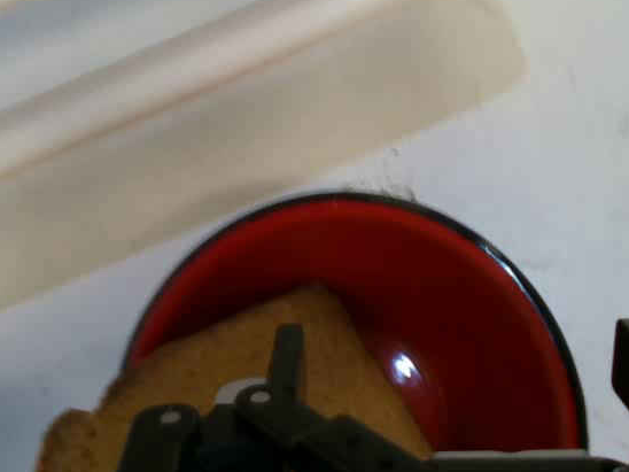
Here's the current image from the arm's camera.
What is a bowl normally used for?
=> Holding food
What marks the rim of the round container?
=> Its rim has a thin black edge.
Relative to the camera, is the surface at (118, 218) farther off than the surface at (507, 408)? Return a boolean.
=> true
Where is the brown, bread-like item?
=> It is resting partly in the red bowl.
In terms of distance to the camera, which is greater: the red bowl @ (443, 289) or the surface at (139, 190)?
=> the surface at (139, 190)
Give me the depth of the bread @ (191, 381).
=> 225 mm
